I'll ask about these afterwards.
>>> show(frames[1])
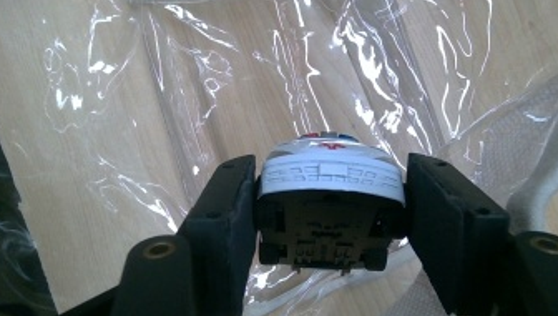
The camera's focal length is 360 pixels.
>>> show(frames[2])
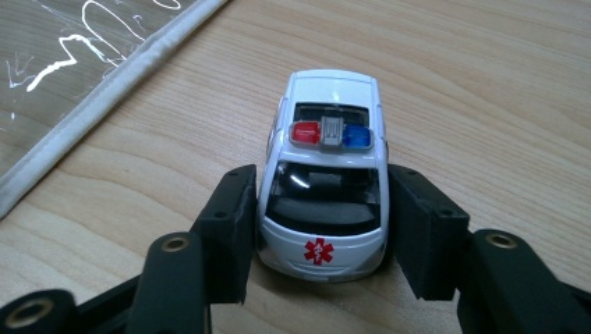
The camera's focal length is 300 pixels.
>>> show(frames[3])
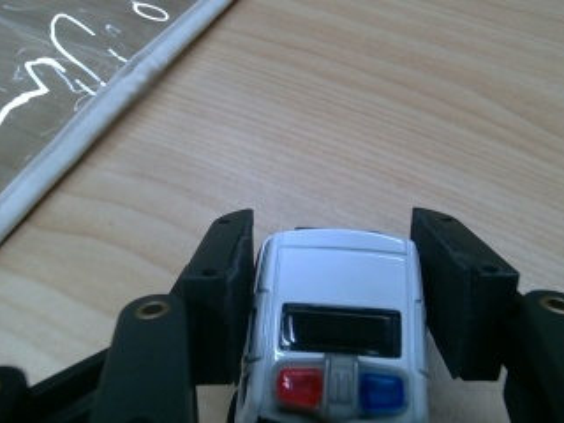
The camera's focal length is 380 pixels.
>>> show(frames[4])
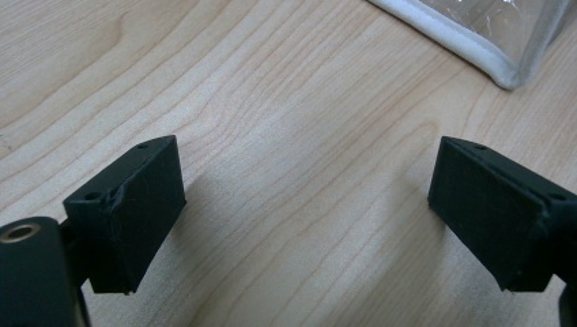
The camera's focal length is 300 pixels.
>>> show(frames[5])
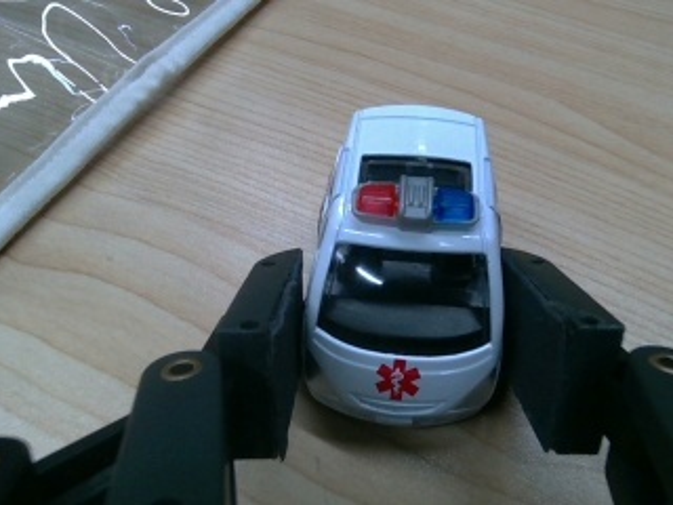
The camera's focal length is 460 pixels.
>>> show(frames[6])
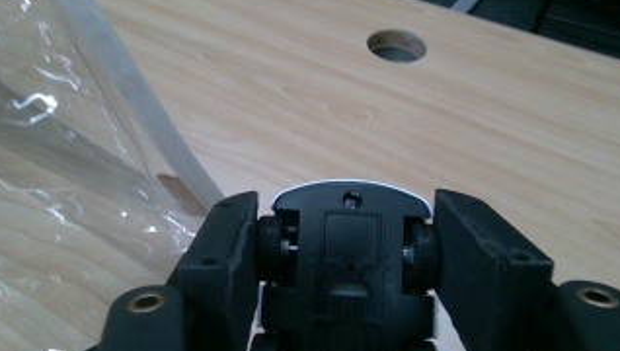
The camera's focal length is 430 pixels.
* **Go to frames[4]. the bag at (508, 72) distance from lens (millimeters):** 125
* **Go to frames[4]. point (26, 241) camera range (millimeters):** 56
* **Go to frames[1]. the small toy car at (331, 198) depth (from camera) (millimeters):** 91
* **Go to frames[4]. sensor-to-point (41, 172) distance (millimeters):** 108
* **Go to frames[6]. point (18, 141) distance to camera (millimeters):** 270
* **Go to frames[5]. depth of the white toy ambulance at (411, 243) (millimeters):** 80
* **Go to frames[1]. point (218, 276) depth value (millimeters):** 73
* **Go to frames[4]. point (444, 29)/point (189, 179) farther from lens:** point (444, 29)
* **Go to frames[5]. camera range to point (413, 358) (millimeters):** 75
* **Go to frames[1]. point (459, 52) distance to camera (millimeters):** 283
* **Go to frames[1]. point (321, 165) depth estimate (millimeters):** 92
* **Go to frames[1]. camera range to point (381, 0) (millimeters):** 283
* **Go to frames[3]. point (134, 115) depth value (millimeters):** 155
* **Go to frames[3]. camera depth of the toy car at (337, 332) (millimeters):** 66
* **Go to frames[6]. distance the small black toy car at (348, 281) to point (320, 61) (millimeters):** 270
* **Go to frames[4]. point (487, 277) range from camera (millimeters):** 99
